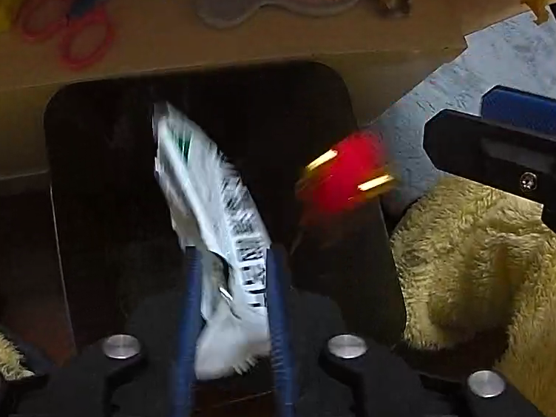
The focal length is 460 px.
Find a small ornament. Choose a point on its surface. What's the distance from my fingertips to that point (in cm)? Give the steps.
Where the fingertips would meet: pixel (236, 264), depth ≈ 13.1 cm
Small ornament: pixel (347, 177), depth ≈ 20.3 cm
Ahead = object depth − fingertip depth = 20.3 − 13.1 = 7.2 cm
Right of the fingertips ≈ 5.0 cm
Down from the fingertips ≈ -2.1 cm
Distance = √(ahead² + right² + down²) = √(7.2² + 5.0² + (-2.1)²) = 9.0 cm
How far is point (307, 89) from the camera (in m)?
0.297
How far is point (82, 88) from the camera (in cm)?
26.1
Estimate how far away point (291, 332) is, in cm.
8.4
